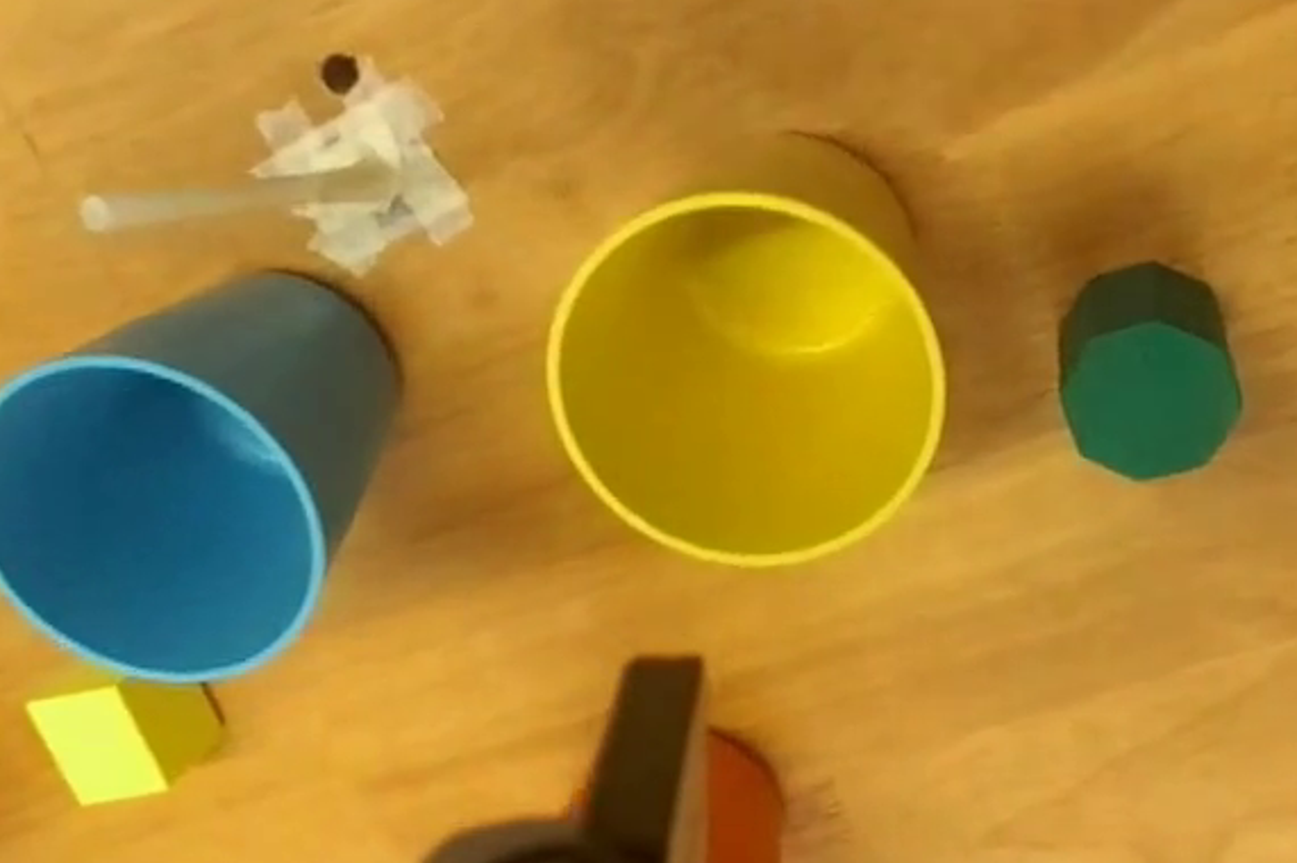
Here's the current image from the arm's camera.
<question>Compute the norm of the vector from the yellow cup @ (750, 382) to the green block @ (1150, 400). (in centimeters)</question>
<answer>Approximately 9 cm.</answer>
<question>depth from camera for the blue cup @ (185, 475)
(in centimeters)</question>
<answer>Approximately 42 cm.</answer>
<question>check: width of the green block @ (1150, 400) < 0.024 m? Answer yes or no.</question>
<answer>No.</answer>
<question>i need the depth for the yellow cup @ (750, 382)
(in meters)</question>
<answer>Approximately 0.39 m.</answer>
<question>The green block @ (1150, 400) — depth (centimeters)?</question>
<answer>Approximately 36 cm.</answer>
